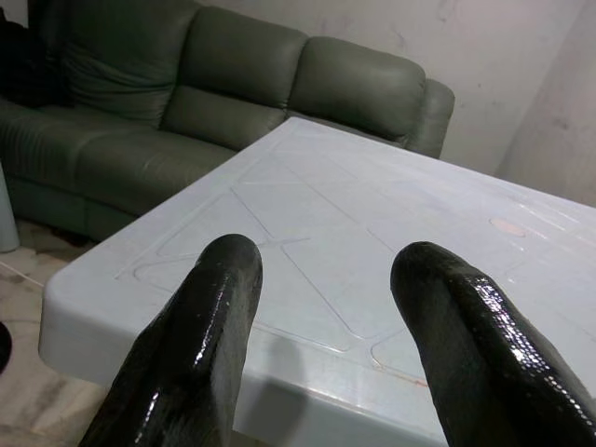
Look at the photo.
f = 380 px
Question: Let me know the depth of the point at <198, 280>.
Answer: Approx. 0.075 meters.

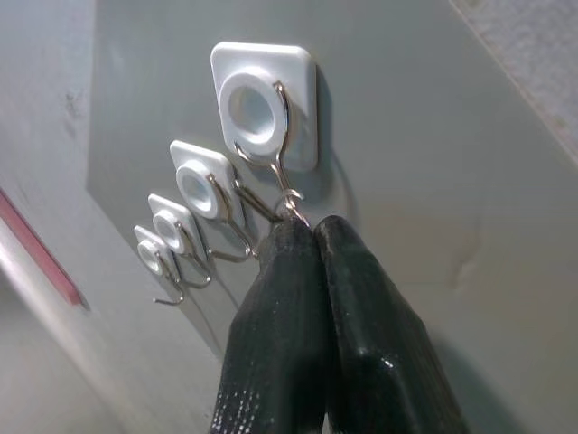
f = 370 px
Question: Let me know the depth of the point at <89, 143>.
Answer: Approx. 0.247 meters.

